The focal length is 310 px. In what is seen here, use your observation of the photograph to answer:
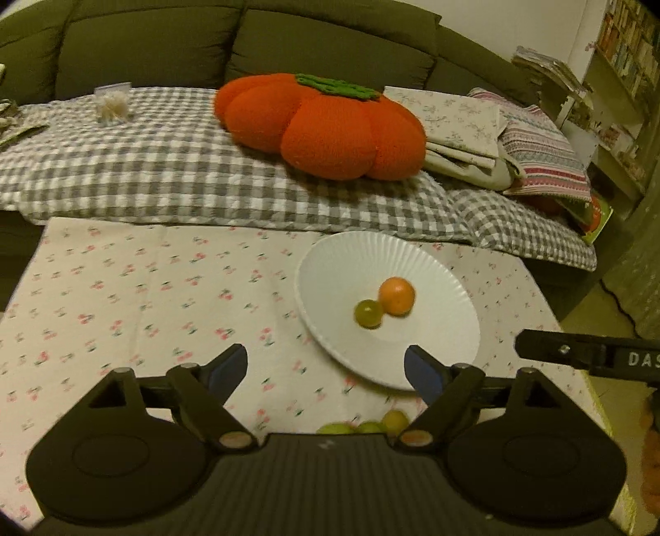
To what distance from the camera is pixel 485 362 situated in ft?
1.103

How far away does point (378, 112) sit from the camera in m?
0.414

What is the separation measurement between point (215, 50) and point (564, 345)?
0.932 meters

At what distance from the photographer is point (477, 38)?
86.1 centimetres

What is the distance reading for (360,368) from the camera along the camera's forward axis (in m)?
0.251

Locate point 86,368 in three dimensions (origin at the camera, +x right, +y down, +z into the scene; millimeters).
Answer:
(-221, 84, 209)

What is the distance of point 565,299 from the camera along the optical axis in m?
0.798

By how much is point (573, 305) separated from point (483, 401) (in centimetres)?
114.5

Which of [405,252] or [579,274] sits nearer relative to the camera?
[405,252]

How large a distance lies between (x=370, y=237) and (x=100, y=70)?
0.896 m

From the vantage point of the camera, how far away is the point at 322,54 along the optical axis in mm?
694

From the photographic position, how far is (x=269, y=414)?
9.44 inches

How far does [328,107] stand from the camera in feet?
1.246

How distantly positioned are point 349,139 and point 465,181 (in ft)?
1.251

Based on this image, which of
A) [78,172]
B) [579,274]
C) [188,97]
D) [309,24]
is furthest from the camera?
[579,274]

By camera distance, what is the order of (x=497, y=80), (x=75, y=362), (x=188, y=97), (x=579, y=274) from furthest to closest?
(x=497, y=80) > (x=579, y=274) > (x=188, y=97) > (x=75, y=362)

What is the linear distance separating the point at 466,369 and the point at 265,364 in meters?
0.210

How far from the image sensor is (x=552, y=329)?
40.5cm

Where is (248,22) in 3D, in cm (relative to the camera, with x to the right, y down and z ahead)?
(-21.8, -71.7, 62.1)

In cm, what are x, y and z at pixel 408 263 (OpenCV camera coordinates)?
(10.6, -1.7, 38.6)

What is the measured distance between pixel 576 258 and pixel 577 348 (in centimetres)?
75.2

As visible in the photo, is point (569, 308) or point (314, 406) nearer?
point (314, 406)

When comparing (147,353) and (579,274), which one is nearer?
(147,353)
